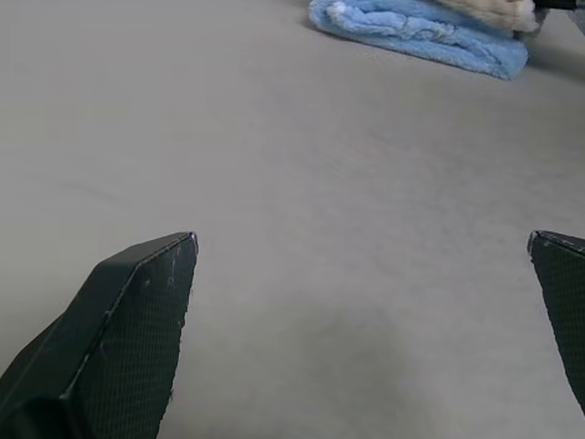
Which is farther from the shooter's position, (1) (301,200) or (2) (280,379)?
(1) (301,200)

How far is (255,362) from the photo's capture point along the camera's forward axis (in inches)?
5.79

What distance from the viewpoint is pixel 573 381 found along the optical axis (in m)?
0.085

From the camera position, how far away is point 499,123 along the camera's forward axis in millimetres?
282

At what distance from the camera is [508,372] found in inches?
6.00

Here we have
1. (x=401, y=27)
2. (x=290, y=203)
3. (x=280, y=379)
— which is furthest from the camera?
(x=401, y=27)

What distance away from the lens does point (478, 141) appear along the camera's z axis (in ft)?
0.864

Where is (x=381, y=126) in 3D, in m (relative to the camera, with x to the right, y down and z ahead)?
(0.049, -0.051, 0.263)

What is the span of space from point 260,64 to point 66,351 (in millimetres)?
268

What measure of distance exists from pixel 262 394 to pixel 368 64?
0.249 metres

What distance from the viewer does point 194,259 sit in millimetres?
104

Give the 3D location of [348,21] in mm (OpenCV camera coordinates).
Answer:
(40, -142, 343)

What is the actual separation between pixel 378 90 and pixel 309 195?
0.395 feet

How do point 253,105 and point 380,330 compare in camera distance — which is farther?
point 253,105

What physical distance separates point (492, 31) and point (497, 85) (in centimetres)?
4.6

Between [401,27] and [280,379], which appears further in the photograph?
[401,27]

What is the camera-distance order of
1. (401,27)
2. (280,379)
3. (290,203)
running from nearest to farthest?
(280,379)
(290,203)
(401,27)

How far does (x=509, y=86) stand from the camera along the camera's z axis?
1.069ft

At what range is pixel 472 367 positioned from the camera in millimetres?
153

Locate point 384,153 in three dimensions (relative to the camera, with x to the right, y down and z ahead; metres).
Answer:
(0.046, -0.033, 0.243)

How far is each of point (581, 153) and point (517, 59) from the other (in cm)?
10.4

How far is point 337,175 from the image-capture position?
22.3 centimetres

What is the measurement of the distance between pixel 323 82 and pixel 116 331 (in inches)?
9.94
